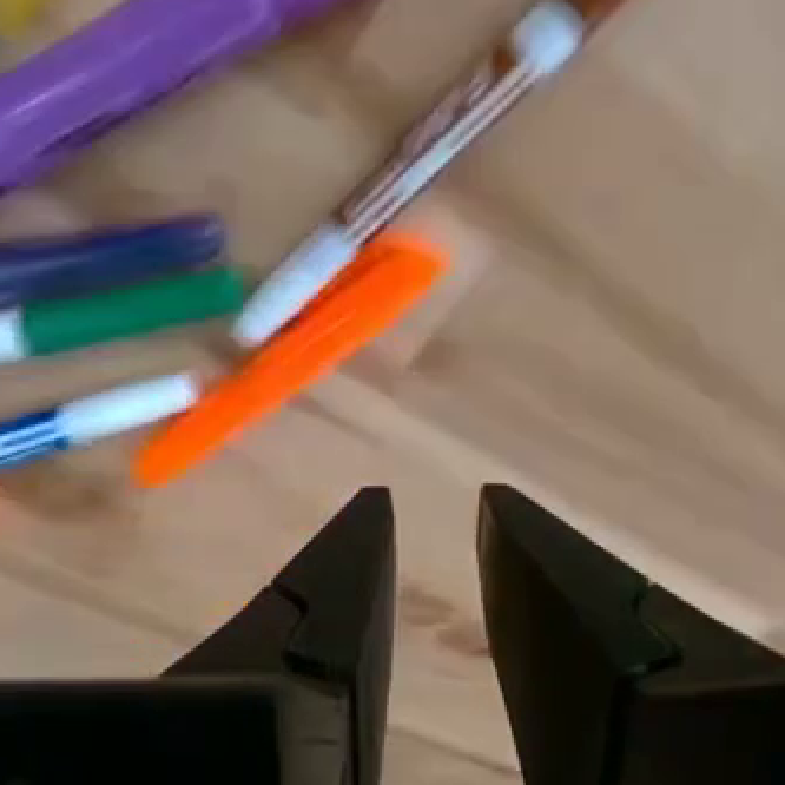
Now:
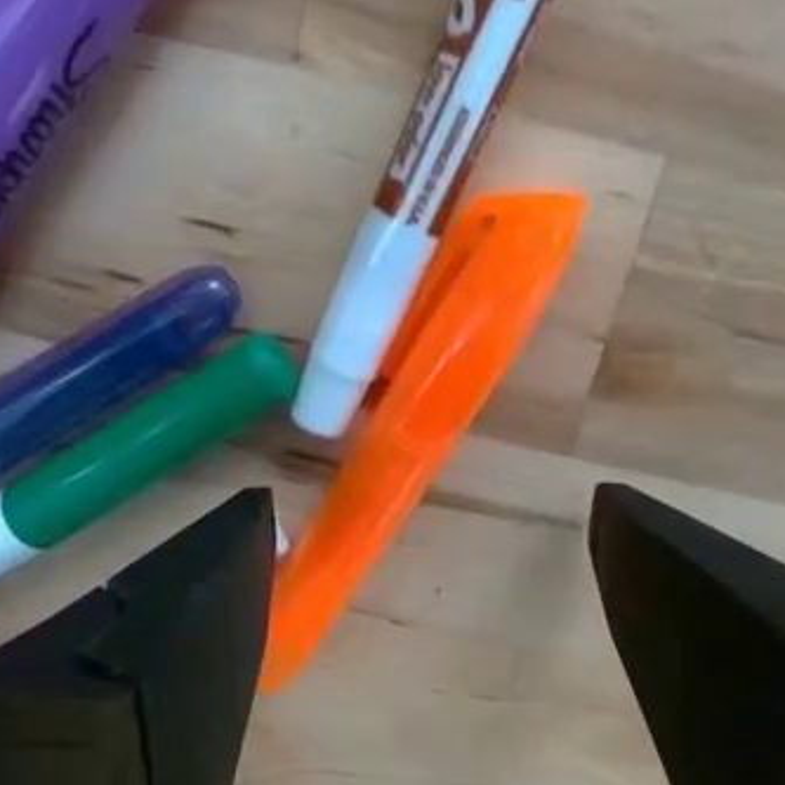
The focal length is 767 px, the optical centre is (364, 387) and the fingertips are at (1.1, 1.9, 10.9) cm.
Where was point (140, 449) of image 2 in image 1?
[124, 314]
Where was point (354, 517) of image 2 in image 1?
[245, 399]
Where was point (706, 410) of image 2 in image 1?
[469, 394]
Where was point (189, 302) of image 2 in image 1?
[191, 235]
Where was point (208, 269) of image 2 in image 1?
[212, 215]
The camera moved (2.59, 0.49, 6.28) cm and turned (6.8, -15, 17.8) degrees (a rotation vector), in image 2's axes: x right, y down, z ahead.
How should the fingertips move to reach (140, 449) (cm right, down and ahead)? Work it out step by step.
Match in image 1: (124, 314)
Lens distortion: small
Corrected for the turn = (124, 314) rotated by (-6.8, 15, -17.8) degrees = (333, 449)
Parallax in x = 333 - 140 = 193 px
Pixels from centre = 333 - 364 = -31 px
Depth = (focal length × move right - pixels from centre × move ahead) / parallax = (767 × 2.59 - (-31) × 6.28) / 193 = (1986.53 - (-194.68)) / 193 = 2181.21 / 193 = 11.3 cm
Right of the camera = (x - centre x) × depth / focal length = (140 - 364) × 11.3 / 767 = -3.3 cm
Down from the camera = (y - centre y) × depth / focal length = (449 - 387) × 11.3 / 767 = 0.9 cm
Offset = (right, down, depth) - fingertips = (-3.3, 0.9, 11.3) - (1.1, 1.9, 10.9) = (-4.4, -1.0, 0.4) cm
Is that point where the fingertips would close? maybe
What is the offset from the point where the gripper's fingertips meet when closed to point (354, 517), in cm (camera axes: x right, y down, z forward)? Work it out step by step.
Match in image 1: (245, 399)
Lens distortion: small
Corrected for the turn = (245, 399) rotated by (-6.8, 15, -17.8) degrees = (468, 494)
Parallax in x = 468 - 354 = 114 px
Pixels from centre = 468 - 364 = 104 px
Depth = (focal length × move right - pixels from centre × move ahead) / parallax = (767 × 2.59 - 104 × 6.28) / 114 = (1986.53 - 653.12) / 114 = 1333.41 / 114 = 11.7 cm
Right of the camera = (x - centre x) × depth / focal length = (354 - 364) × 11.7 / 767 = -0.2 cm
Down from the camera = (y - centre y) × depth / focal length = (517 - 387) × 11.7 / 767 = 2.0 cm
Offset = (right, down, depth) - fingertips = (-0.2, 2.0, 11.7) - (1.1, 1.9, 10.9) = (-1.3, 0.1, 0.8) cm
Is that point where the fingertips would close? maybe
